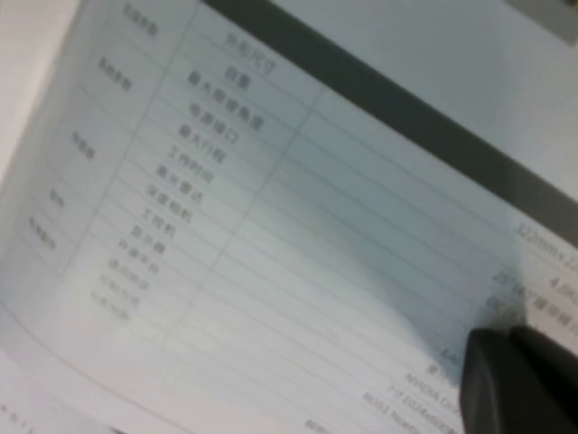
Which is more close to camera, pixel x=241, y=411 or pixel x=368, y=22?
pixel x=368, y=22
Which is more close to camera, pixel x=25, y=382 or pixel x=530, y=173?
pixel x=530, y=173
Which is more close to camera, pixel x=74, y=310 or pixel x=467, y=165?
pixel x=467, y=165
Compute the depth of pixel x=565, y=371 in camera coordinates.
9.8 cm
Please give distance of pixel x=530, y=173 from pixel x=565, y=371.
3.6 cm
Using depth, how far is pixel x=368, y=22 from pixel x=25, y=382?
12.9 cm
